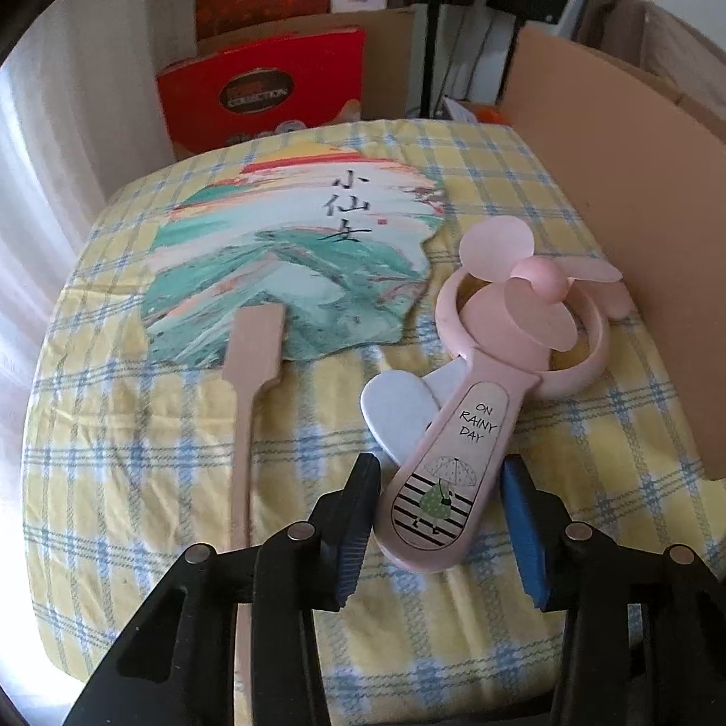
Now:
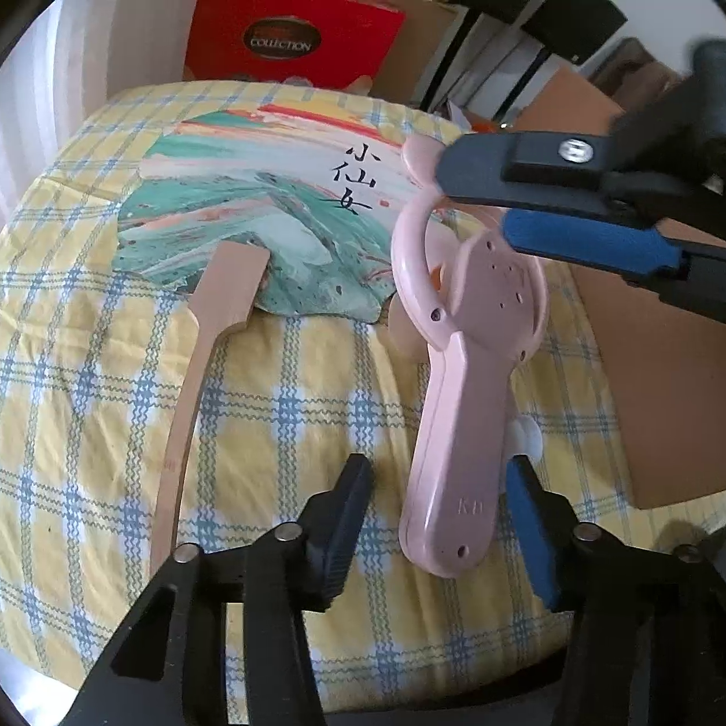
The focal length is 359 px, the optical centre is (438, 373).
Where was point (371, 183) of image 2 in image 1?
[364, 206]
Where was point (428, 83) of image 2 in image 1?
[420, 87]
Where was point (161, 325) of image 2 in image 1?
[190, 395]
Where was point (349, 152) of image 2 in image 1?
[336, 183]
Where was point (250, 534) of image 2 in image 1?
hidden
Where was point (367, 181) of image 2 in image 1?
[360, 206]
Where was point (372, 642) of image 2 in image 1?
[413, 659]
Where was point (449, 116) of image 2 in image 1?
[447, 113]
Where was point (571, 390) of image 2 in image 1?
[613, 365]
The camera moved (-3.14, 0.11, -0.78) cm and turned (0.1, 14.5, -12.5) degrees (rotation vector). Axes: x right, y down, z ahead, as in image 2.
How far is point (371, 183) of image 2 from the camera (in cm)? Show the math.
In image 1: (364, 206)
Lens distortion: too large to triangulate
Depth ≈ 18.7 cm
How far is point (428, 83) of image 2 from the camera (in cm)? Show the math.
In image 1: (420, 87)
Lens distortion: too large to triangulate
Depth ≈ 67.7 cm
